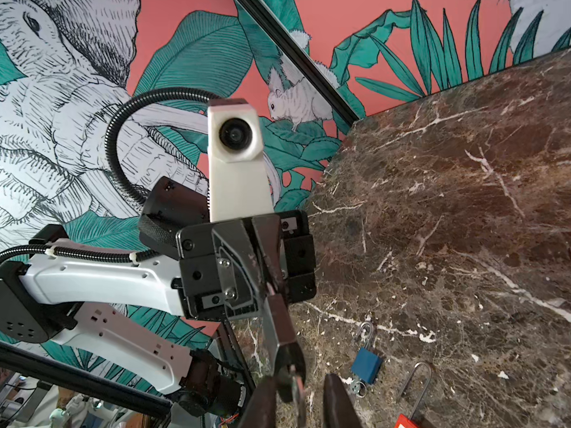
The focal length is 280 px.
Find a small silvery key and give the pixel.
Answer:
(300, 402)

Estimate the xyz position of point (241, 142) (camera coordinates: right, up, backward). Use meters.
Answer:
(-0.029, 0.044, -0.190)

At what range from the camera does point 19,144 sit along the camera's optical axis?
0.642 meters

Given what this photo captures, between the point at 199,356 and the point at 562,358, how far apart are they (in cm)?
50.5

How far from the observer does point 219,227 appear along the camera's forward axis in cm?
19.2

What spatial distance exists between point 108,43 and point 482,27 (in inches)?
31.29

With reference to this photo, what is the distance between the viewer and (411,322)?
357 millimetres

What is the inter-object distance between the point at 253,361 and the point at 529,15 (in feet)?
2.525

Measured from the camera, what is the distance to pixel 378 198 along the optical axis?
57.2cm

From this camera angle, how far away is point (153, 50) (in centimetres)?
72.9

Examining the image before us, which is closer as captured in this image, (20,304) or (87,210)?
(20,304)

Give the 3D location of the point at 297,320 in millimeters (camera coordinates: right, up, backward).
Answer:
(26, -205, -554)

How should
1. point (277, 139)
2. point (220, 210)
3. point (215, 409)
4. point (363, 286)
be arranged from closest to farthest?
point (220, 210)
point (363, 286)
point (215, 409)
point (277, 139)

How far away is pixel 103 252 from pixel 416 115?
2.123 ft

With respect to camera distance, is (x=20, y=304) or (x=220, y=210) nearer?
(x=220, y=210)

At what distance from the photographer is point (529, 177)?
0.344m

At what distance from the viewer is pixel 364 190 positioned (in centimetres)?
63.1

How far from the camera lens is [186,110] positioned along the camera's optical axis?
768 mm
